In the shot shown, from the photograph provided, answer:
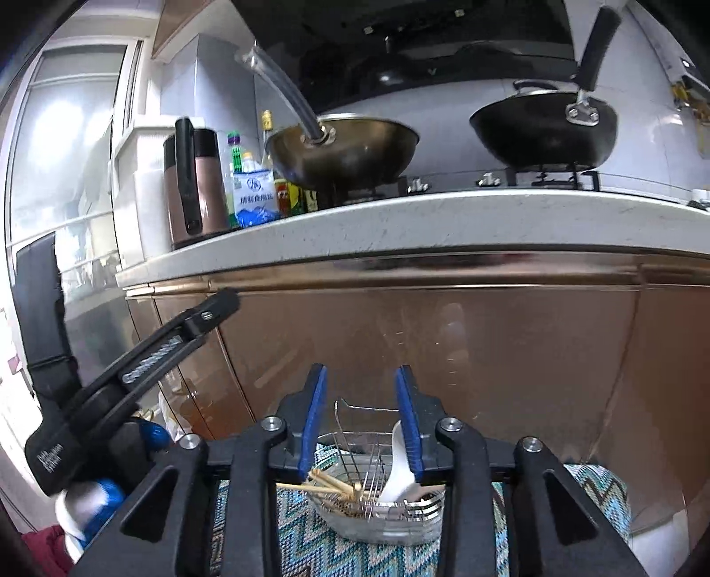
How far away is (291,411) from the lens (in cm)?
9.2

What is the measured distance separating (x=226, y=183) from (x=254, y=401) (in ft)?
1.546

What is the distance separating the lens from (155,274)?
0.444 m

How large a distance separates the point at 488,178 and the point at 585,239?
0.598ft

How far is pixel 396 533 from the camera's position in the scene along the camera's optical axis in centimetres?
19.7

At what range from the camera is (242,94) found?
0.745 meters

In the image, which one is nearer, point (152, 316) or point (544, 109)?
point (544, 109)

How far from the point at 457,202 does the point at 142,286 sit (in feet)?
2.256

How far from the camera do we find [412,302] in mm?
258

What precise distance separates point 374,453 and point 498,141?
1.827 feet

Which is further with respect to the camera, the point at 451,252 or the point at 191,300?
the point at 191,300

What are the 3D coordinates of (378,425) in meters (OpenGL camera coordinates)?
(0.023, -0.164, -0.340)

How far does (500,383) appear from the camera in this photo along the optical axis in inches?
9.91

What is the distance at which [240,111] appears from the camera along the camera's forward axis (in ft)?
2.492

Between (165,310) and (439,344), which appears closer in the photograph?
(439,344)

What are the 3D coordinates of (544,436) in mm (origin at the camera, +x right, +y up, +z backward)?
(224, -164, -251)

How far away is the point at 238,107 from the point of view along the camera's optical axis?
2.440ft

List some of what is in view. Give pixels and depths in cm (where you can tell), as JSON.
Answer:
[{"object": "black wok", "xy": [546, 129], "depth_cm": 28.7}, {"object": "steel wok", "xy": [342, 151], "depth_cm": 41.9}, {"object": "wire utensil basket", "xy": [400, 522]}, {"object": "brown kettle", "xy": [195, 191], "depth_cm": 41.2}, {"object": "white spoon", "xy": [398, 473], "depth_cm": 18.3}, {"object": "teal zigzag mat", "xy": [311, 546]}]
